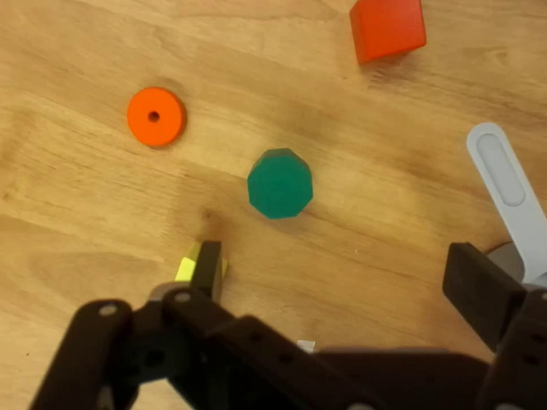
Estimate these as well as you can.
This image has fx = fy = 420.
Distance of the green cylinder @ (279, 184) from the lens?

About 23.7 centimeters.

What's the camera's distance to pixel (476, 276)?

14.0 centimeters from the camera.

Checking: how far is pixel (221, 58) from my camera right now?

It's roughly 26.3 centimeters from the lens.

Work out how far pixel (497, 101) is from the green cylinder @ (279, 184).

Straight line: 14.8 centimeters.

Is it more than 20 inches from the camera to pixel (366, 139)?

No.

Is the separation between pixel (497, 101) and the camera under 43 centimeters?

Yes.

